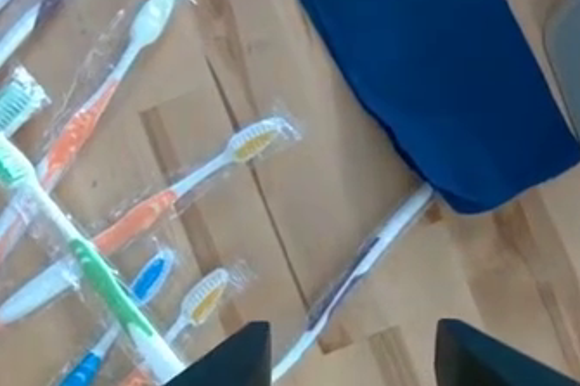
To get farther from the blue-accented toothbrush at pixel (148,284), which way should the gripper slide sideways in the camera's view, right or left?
right
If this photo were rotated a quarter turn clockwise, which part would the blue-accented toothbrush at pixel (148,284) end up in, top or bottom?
top
